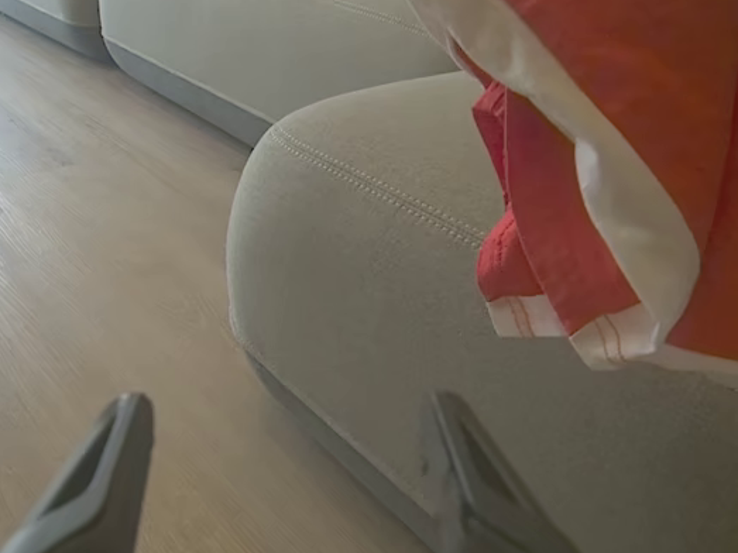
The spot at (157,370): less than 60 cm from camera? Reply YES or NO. NO
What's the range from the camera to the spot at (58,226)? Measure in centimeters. 109 cm
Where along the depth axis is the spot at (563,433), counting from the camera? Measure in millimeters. 436 mm
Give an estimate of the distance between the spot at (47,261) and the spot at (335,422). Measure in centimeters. 60 cm
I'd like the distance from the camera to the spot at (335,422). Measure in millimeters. 623 mm
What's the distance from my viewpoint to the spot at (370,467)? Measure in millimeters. 623 mm
